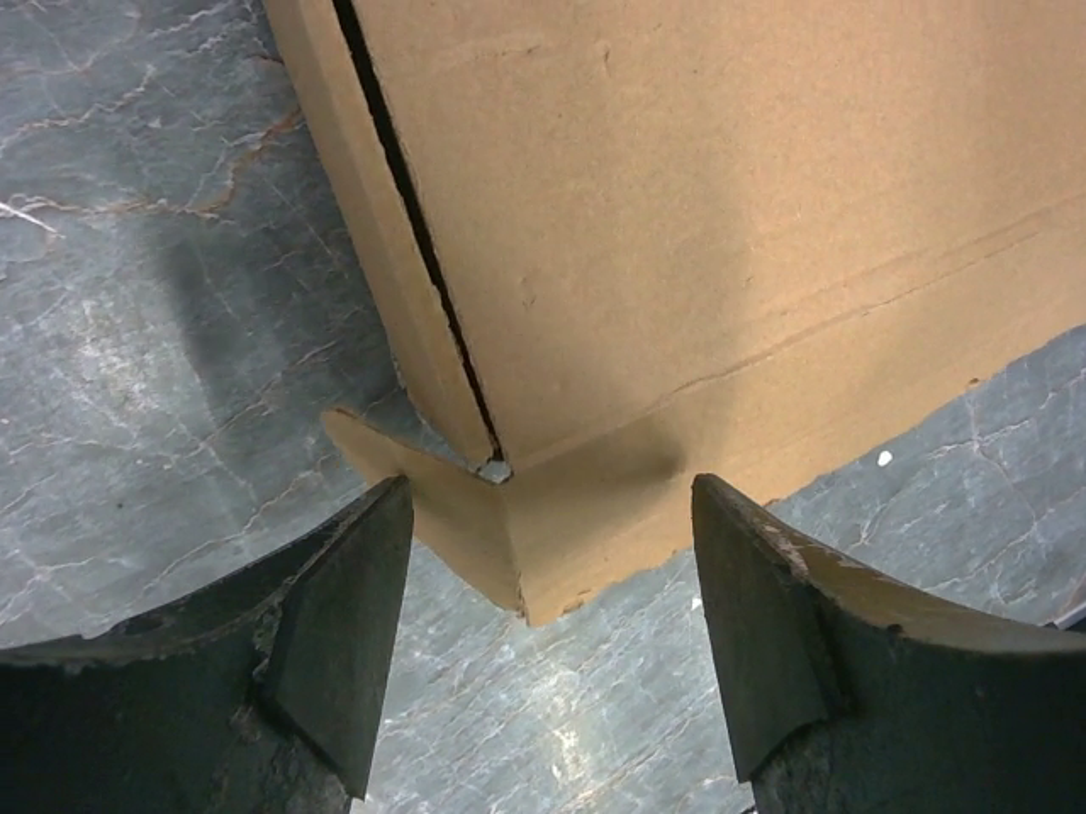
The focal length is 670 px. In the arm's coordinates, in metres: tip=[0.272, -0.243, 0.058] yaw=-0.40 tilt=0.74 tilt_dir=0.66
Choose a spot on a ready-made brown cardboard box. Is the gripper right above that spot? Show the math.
Ready-made brown cardboard box: pixel (672, 241)
Where the gripper would land: (542, 491)
Gap right in the picture ≈ 0.016 m
Gap up in the picture ≈ 0.055 m
Picture right, in the arm's axes = (cos(yaw), sin(yaw)) = (cos(-0.40), sin(-0.40)) = (0.921, -0.389)
Picture up, in the arm's axes = (-sin(yaw), cos(yaw)) = (0.389, 0.921)
Move = gap right × picture right + gap up × picture up = 0.016 × (0.921, -0.389) + 0.055 × (0.389, 0.921) = (0.036, 0.044) m
Target = tip + move = (0.272, -0.243) + (0.036, 0.044) = (0.308, -0.199) m
Length of the move = √(0.036² + 0.044²) = 0.057 m
Lined up (within 0.02 m)? 0.057 ≥ 0.02, so no
